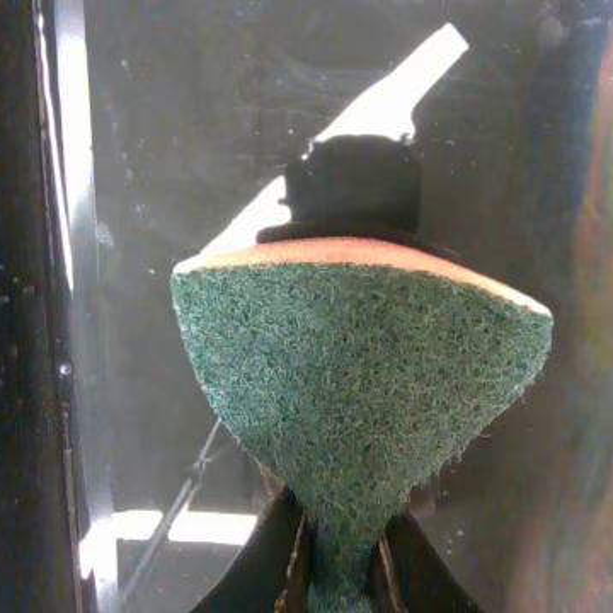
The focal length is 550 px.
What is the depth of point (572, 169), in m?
0.120
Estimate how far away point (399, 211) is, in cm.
12.2
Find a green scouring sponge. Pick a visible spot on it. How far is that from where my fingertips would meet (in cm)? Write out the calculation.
Where the fingertips would meet: at (336, 507), depth: about 9.5 cm
Green scouring sponge: at (366, 349), depth: about 8.0 cm
Forward = object depth - fingertip depth = 8.0 - 9.5 = -1.5 cm
Right of the fingertips: about 0.5 cm
Down from the fingertips: about -2.8 cm
Distance = sqrt(forward^2 + right^2 + down^2) = sqrt((-1.5)^2 + 0.5^2 + (-2.8)^2) = 3.2 cm
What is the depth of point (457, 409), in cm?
8.3
